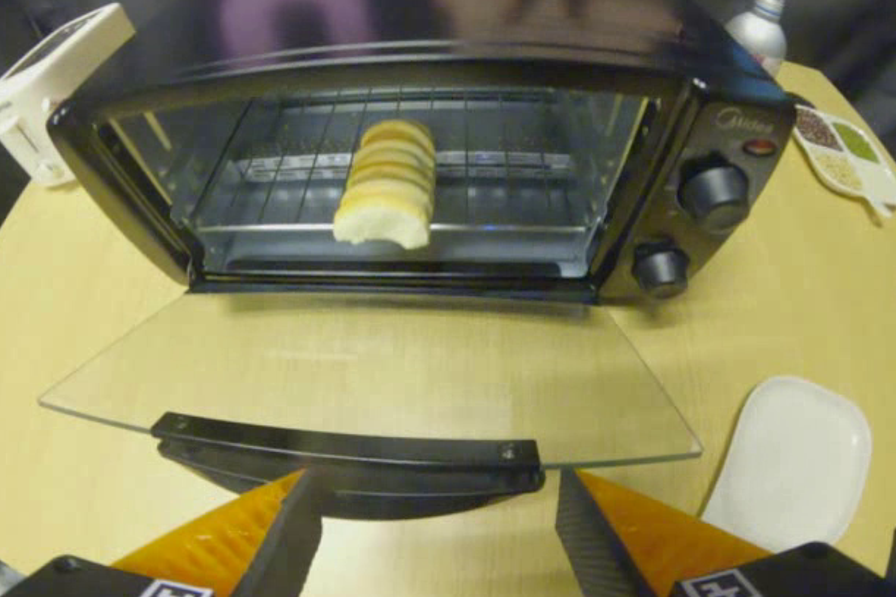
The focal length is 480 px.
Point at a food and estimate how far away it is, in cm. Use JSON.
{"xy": [386, 184], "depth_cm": 23.9}
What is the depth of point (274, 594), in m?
0.09
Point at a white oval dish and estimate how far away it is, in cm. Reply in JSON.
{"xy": [795, 461], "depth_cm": 23.8}
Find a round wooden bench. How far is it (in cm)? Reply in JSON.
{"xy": [75, 452], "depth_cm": 26.1}
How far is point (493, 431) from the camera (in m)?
0.28
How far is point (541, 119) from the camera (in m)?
0.37
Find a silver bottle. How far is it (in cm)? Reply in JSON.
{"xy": [760, 27], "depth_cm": 27.8}
